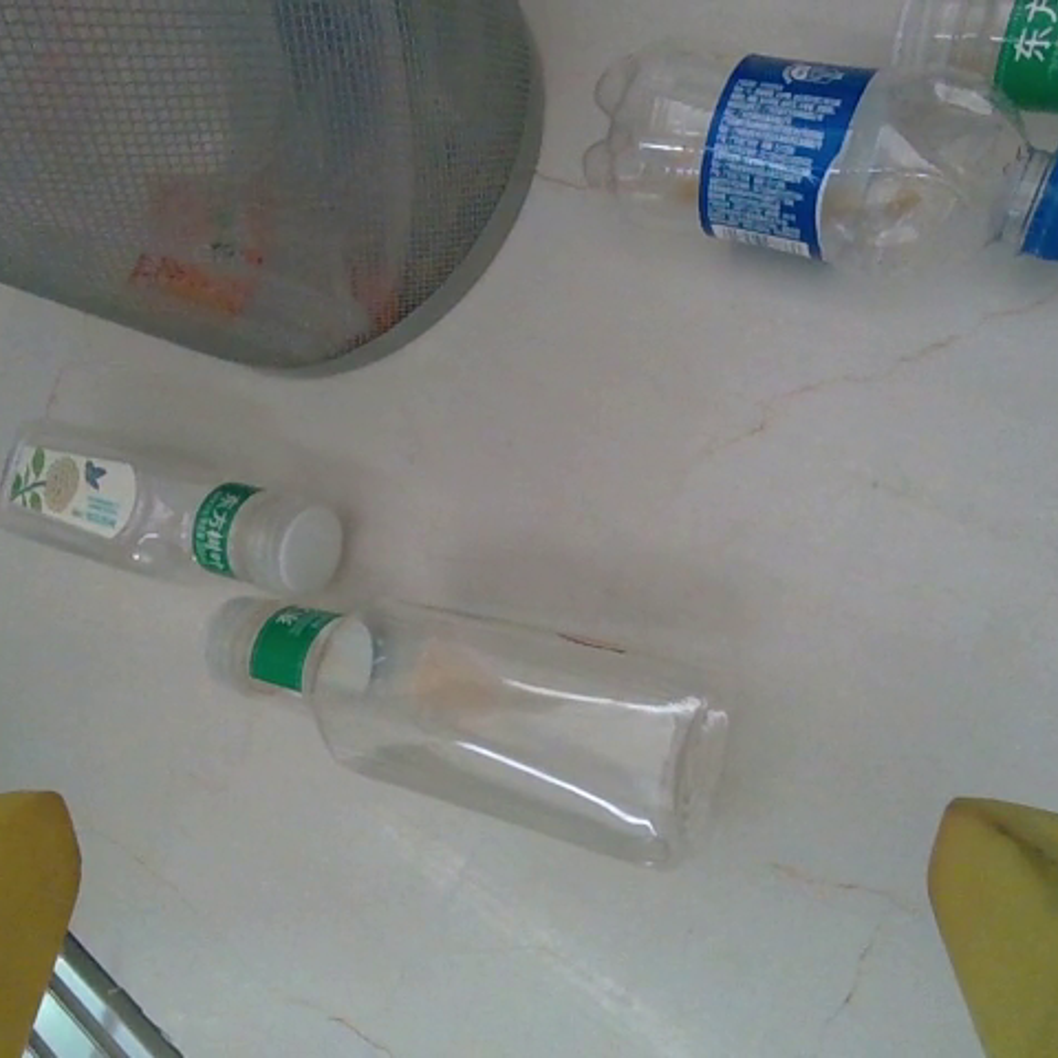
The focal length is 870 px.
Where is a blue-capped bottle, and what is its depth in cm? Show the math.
Pixel: (865, 170)
Edge pixels: (845, 268), (864, 69)
Span in the image = sqrt((864 - 845)^2 + (268 - 69)^2) = 200 px
Actual span: about 5.7 cm
Distance from the camera = focal length * actual span / span in the image = 870 * 5.7 / 200 = 24.8 cm
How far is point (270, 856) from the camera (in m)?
0.371
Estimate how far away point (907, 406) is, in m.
0.288
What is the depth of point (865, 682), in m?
0.282
